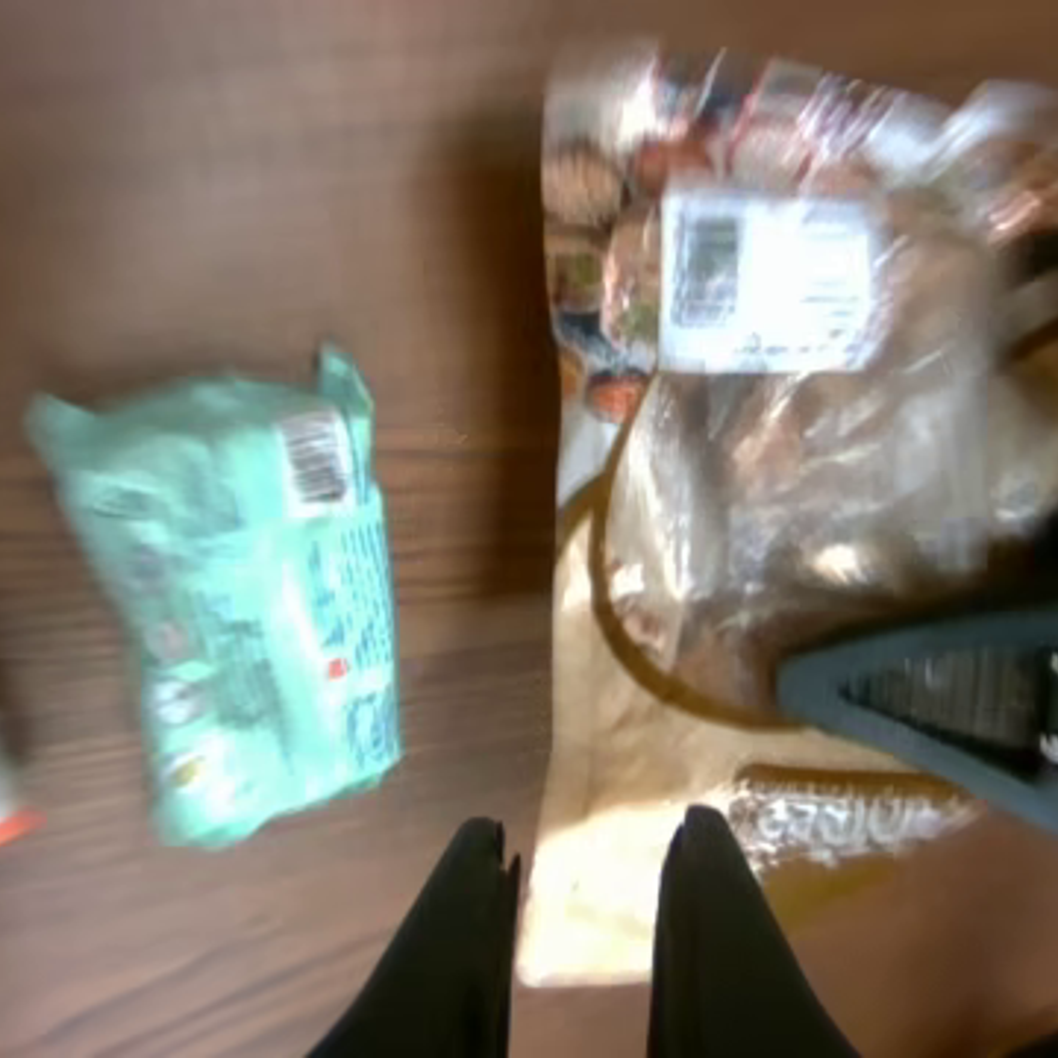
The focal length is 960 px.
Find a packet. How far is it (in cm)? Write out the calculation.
Location: (218, 495)
Edge pixels: (191, 384), (324, 801)
Size in the image = sqrt((324 - 191)**2 + (801 - 384)**2) = 438 px
True size ~ 11.8 cm
Distance = focal length * true size / size in the image = 960 * 11.8 / 438 = 25.9 cm
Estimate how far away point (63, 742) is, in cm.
26.5
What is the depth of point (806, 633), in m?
0.23
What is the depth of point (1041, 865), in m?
0.47
